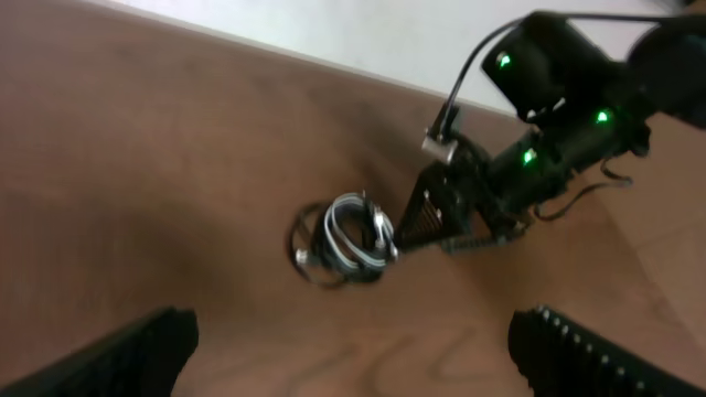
The spot at pixel <108, 55> is further than the spot at pixel <629, 61> by how much? 24.5 centimetres
Checking: how far is the spot at pixel <644, 75> from my camera right now? 22.7 centimetres
Of the spot at pixel <55, 309> and the spot at pixel <403, 147>, which one is farther from the camera? The spot at pixel <403, 147>
What is the distance between the spot at pixel <108, 55> and the spot at pixel <629, 61>, measured point to point? 58.3 centimetres
How far into the scene is the spot at pixel <20, 261>, counting from the camera? 31.3 centimetres
Depth reading at the spot at pixel <367, 108>? 69.0 centimetres
